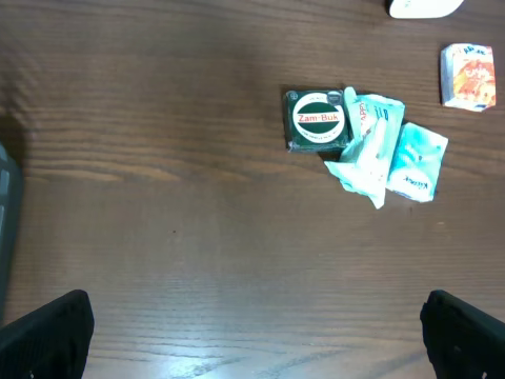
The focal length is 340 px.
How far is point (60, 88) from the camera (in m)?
0.37
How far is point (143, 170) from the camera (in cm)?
36.1
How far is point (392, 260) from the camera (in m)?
0.37
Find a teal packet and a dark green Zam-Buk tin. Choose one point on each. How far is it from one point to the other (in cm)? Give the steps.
Teal packet: pixel (421, 151), depth ≈ 36.2 cm
Dark green Zam-Buk tin: pixel (318, 131), depth ≈ 36.0 cm
Difference across the image ≈ 11.3 cm
Depth difference = 36.2 − 36.0 = 0.2 cm
Distance = √(difference across the image² + depth difference²) = √(11.3² + 0.2²) = 11.3 cm
